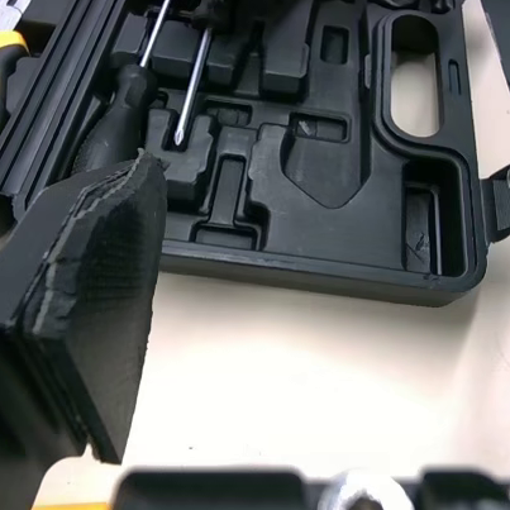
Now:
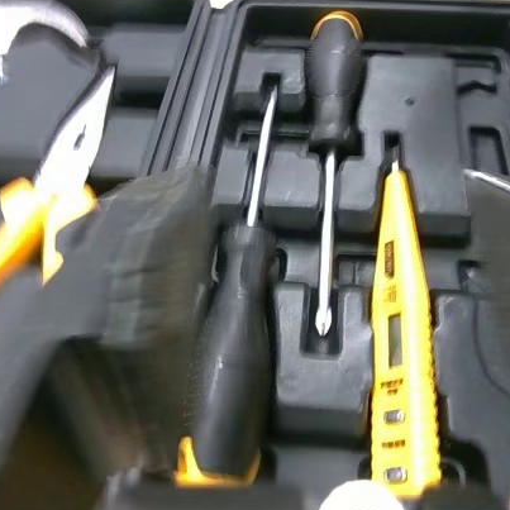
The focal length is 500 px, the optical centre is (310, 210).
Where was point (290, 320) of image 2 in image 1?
[157, 130]
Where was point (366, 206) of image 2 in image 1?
[227, 65]
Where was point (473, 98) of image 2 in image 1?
[334, 5]
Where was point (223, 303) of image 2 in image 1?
[111, 111]
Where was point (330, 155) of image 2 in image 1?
[208, 29]
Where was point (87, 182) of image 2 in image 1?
[17, 29]
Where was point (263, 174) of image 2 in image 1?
[157, 36]
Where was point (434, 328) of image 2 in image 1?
[256, 142]
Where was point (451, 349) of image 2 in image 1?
[262, 154]
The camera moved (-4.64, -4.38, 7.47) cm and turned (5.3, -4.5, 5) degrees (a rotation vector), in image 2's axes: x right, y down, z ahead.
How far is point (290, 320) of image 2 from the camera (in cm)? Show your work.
Match in image 1: (157, 130)
Lens distortion: small
With the camera's turn undone = (157, 130) rotated by (-5.3, 4.5, -5) degrees = (196, 189)
Parallax in y = 189 - 320 = -131 px
Pixels from centre = 189 - 210 = -21 px
Depth = (focal length × move down - pixels from centre × move ahead) / parallax = (500 × (-4.38) - (-21) × 7.47) / (-131) = (-2190 - (-156.87)) / (-131) = -2033.13 / (-131) = 15.5 cm
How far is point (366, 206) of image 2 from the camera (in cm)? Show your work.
Match in image 1: (227, 65)
Lens distortion: small
With the camera's turn undone = (227, 65) rotated by (-5.3, 4.5, -5) degrees = (258, 121)
Parallax in x = 258 - 366 = -108 px
Pixels from centre = 258 - 310 = -52 px
Depth = (focal length × move right - pixels from centre × move ahead) / parallax = (500 × (-4.64) - (-52) × 7.47) / (-108) = (-2320 - (-388.44)) / (-108) = -1931.56 / (-108) = 17.9 cm
